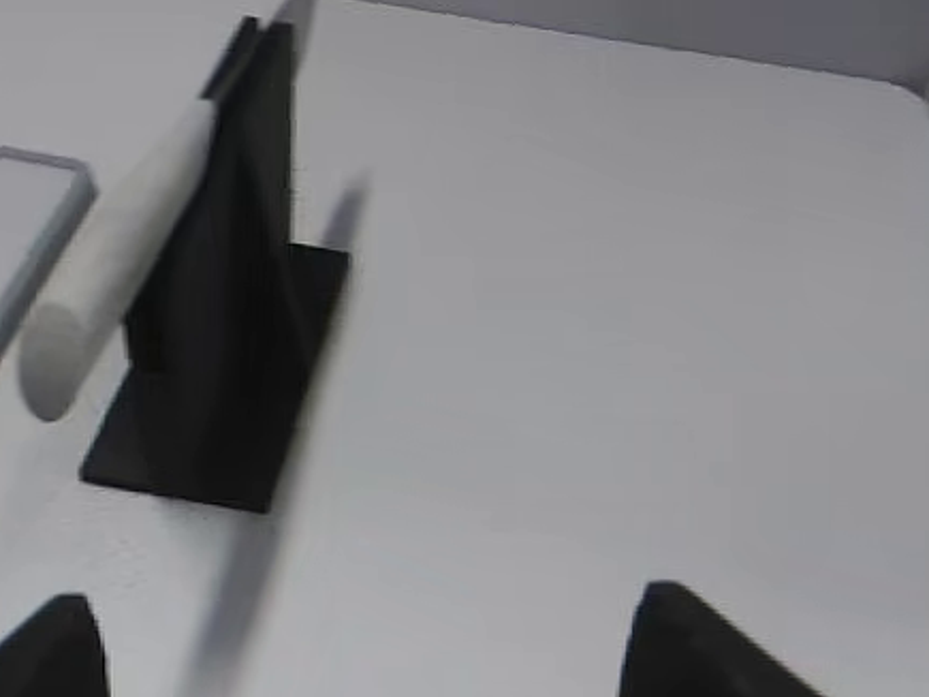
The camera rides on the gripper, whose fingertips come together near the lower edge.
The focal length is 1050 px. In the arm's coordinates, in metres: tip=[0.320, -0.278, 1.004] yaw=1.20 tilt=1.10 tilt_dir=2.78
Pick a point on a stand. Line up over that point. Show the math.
Stand: pixel (218, 328)
Going straight down, the gripper lands: below the image
Gap right in the image ~ -0.059 m
Gap up in the image ~ 0.234 m
Image right, in the arm's axes = (cos(yaw), sin(yaw)) = (cos(1.20), sin(1.20)) = (0.362, 0.932)
Image up, in the arm's axes = (-sin(yaw), cos(yaw)) = (-0.932, 0.362)
Move = gap right * image right + gap up * image up = -0.059 * (0.362, 0.932) + 0.234 * (-0.932, 0.362) = (-0.239, 0.030) m
Goal = tip + move = (0.320, -0.278) + (-0.239, 0.030) = (0.081, -0.248) m
Distance to move = sqrt((-0.239)**2 + 0.030**2) = 0.241 m
Lined up already (within 0.02 m)? 0.241 >= 0.02, so no
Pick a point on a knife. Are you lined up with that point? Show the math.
Knife: pixel (112, 249)
Going straight down, the gripper lands: below the image
Gap right in the image ~ -0.072 m
Gap up in the image ~ 0.176 m
Image right, in the arm's axes = (cos(yaw), sin(yaw)) = (cos(1.20), sin(1.20)) = (0.362, 0.932)
Image up, in the arm's axes = (-sin(yaw), cos(yaw)) = (-0.932, 0.362)
Move = gap right * image right + gap up * image up = -0.072 * (0.362, 0.932) + 0.176 * (-0.932, 0.362) = (-0.190, -0.003) m
Goal = tip + move = (0.320, -0.278) + (-0.190, -0.003) = (0.130, -0.281) m
Distance to move = sqrt((-0.190)**2 + (-0.003)**2) = 0.190 m
Lined up (within 0.02 m)? 0.190 >= 0.02, so no
